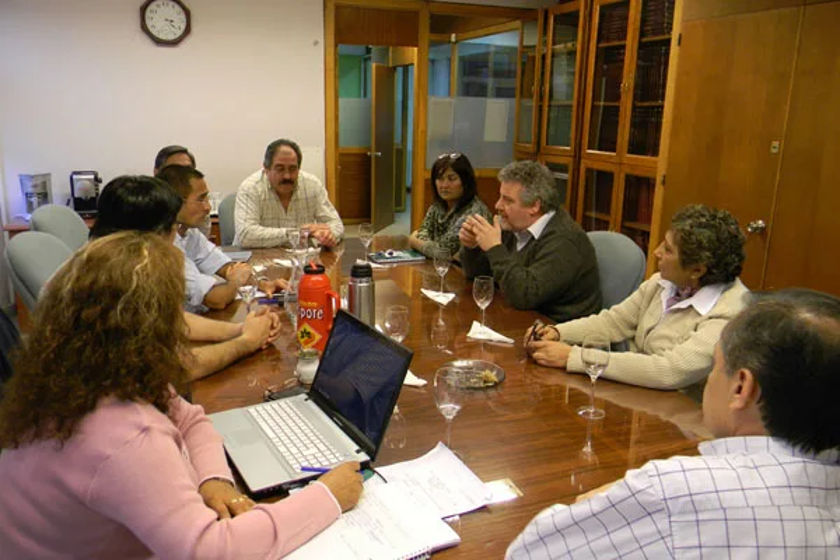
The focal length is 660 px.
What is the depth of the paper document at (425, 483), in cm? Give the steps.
Edge pixels: (376, 469), (488, 502)
True span parallel to the image plane ≈ 21.8 cm
Span in pixels = √((488 − 376)² + (502 − 469)²) = 117 px
Distance from the camera = focal length × true span ÷ span in pixels = 660 × 21.8 ÷ 117 = 123.0 cm
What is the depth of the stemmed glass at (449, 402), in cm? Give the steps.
Edge pixels: (447, 367), (447, 446)
True span parallel to the image plane ≈ 16.0 cm
Span in pixels = 446 − 367 = 79 px
Distance from the camera = focal length × true span ÷ span in pixels = 660 × 16.0 ÷ 79 = 133.7 cm
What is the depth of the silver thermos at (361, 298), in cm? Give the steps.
Edge pixels: (362, 261), (362, 322)
True span parallel to the image plane ≈ 18.1 cm
Span in pixels = 322 − 261 = 61 px
Distance from the camera = focal length × true span ÷ span in pixels = 660 × 18.1 ÷ 61 = 195.8 cm
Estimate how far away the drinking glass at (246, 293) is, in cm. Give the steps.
Edge pixels: (247, 276), (247, 313)
True span parallel to the image plane ≈ 12.0 cm
Span in pixels = 313 − 276 = 37 px
Distance from the camera = focal length × true span ÷ span in pixels = 660 × 12.0 ÷ 37 = 214.1 cm
